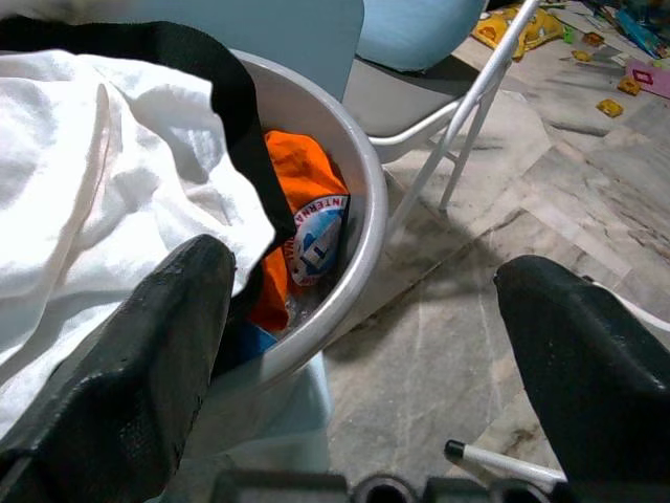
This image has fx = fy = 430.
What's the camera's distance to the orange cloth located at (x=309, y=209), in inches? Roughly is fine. around 12 inches
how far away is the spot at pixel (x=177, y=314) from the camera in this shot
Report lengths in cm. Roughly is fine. around 7 centimetres
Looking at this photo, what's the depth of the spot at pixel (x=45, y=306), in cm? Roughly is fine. around 15 centimetres
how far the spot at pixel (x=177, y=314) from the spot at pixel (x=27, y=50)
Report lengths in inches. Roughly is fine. around 8 inches
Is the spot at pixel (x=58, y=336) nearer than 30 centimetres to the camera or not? yes
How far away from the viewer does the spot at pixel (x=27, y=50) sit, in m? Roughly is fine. around 0.19 metres
